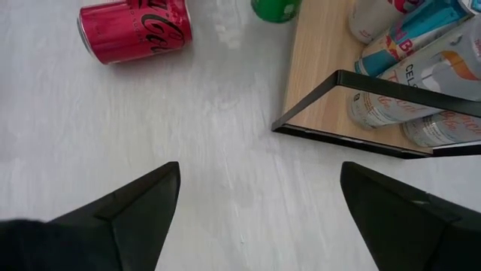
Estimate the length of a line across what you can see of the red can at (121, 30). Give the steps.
Physical size ≈ 12.0 cm
Edge pixels: (82, 37), (188, 19)
Size in the image = √((188 − 82)² + (37 − 19)²) = 108 px
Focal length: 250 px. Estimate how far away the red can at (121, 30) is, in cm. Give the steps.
Depth = focal length × physical size / size in the image = 250 × 12.0 / 108 = 27.8 cm
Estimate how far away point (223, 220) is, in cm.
30.9
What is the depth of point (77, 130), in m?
0.308
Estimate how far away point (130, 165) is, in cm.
30.9
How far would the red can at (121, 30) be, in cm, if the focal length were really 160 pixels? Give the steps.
Depth = focal length × physical size / size in the image = 160 × 12.0 / 108 = 17.8 cm
